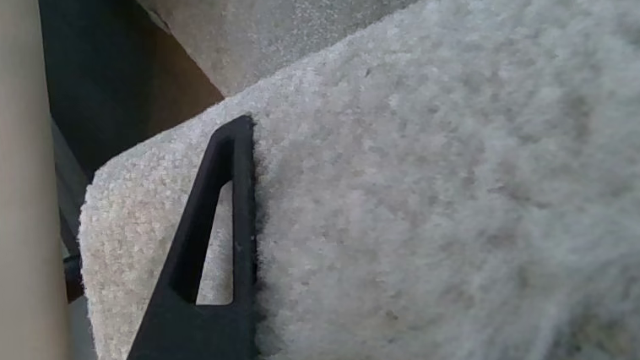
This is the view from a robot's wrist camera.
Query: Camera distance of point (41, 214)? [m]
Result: ~0.341 m.
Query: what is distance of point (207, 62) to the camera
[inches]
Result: ~14.5 in.
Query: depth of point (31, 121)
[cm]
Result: ~28.3 cm.
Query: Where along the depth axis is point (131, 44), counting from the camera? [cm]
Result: ~50.0 cm.
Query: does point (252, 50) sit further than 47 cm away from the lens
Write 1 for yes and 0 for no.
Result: 0
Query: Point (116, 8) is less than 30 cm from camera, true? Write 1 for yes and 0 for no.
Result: 0
